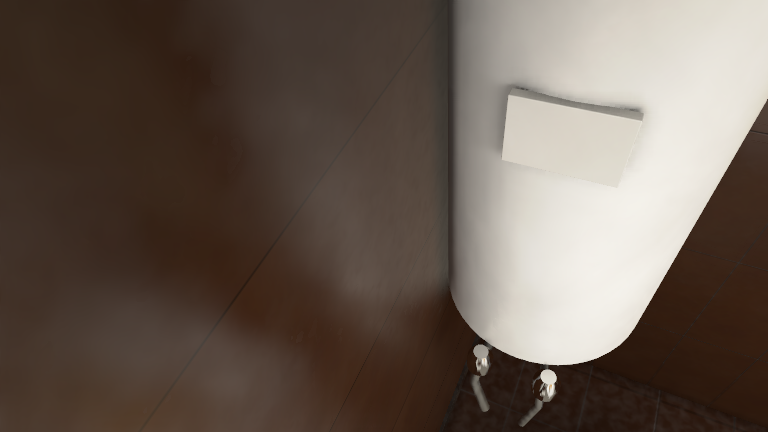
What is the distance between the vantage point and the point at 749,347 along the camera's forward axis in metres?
1.90

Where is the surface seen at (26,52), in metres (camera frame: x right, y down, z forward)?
(-0.197, -0.090, 0.287)

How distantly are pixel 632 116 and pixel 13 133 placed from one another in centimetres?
67.2

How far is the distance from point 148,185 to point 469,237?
83.5cm

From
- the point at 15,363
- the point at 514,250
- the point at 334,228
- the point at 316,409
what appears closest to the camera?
the point at 15,363

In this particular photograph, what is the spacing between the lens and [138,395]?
0.45 metres

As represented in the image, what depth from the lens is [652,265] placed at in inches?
40.35

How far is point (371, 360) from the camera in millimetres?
1052

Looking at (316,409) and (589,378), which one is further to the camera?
(589,378)

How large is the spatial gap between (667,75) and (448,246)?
81.4 cm

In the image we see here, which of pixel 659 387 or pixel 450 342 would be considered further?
pixel 659 387

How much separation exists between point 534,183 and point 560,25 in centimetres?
28.8

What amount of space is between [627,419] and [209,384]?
2.30 metres

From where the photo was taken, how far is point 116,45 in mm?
336

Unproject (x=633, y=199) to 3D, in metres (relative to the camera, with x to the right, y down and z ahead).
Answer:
(0.402, -0.027, 0.837)

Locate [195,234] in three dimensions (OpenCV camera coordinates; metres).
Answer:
(-0.166, 0.016, 0.457)

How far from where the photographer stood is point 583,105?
71.1 centimetres

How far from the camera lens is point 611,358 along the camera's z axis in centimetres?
236.2

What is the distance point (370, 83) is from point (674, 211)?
57.3 centimetres

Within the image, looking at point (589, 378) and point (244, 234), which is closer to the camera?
point (244, 234)

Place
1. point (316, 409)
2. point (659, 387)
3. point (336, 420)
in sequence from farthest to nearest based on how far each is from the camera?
point (659, 387) → point (336, 420) → point (316, 409)

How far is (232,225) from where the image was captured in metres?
0.50

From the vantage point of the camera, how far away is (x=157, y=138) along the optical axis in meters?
0.39
